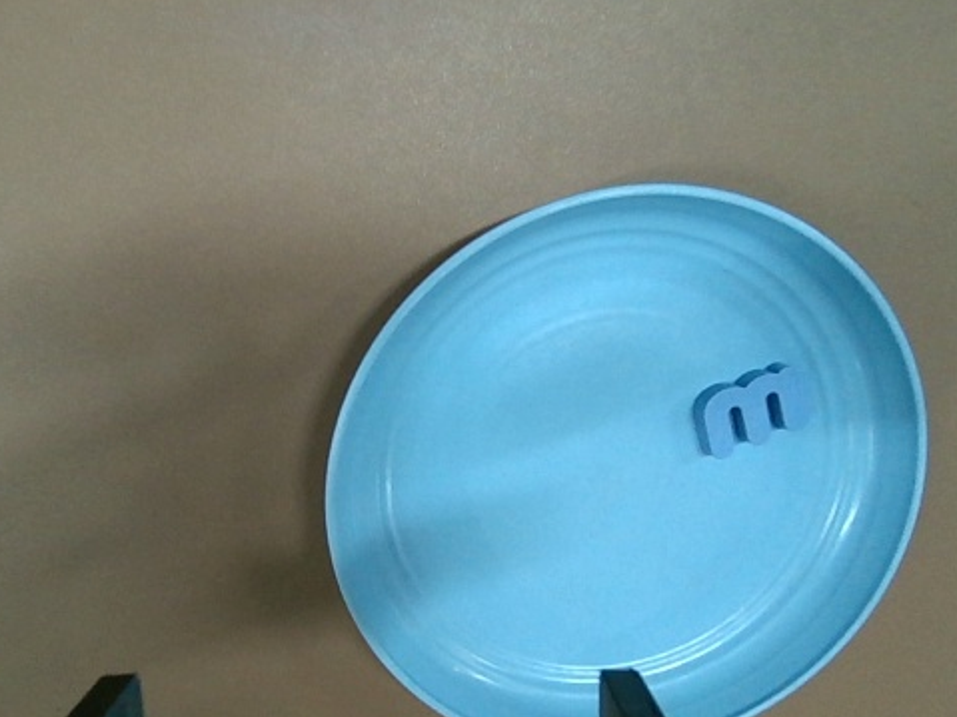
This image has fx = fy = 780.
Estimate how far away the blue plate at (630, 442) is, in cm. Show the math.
Real span ≈ 19.4 cm
Edge pixels: (327, 510), (924, 425)
Apparent span = √((924 - 327)² + (510 - 425)²) = 603 px
Distance = focal length × real span / apparent span = 780 × 19.4 / 603 = 25.1 cm
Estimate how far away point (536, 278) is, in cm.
24.5
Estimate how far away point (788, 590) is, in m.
0.28
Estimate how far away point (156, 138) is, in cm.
23.1
